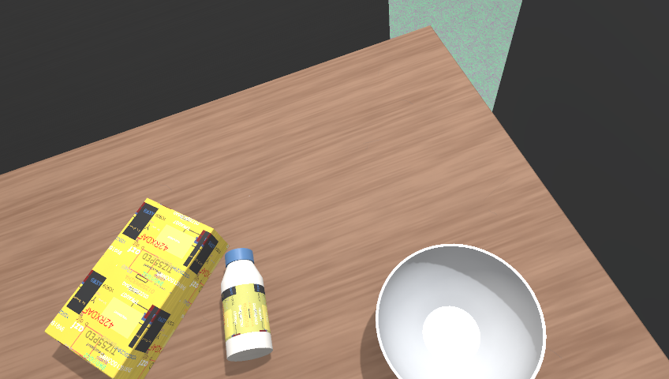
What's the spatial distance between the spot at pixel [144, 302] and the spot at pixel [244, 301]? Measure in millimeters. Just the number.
101

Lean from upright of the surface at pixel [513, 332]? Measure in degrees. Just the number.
41

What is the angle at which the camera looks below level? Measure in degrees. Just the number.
59

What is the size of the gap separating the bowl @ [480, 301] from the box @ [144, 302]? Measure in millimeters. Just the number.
191

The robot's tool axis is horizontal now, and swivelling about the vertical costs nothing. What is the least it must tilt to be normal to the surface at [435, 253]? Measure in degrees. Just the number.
10

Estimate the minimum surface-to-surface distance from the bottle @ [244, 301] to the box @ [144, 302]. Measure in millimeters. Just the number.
16

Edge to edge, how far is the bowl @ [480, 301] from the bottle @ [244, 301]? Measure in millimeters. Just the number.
107

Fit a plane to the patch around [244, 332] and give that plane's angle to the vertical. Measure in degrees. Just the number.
80

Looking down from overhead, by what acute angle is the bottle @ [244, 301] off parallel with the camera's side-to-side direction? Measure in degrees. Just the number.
77

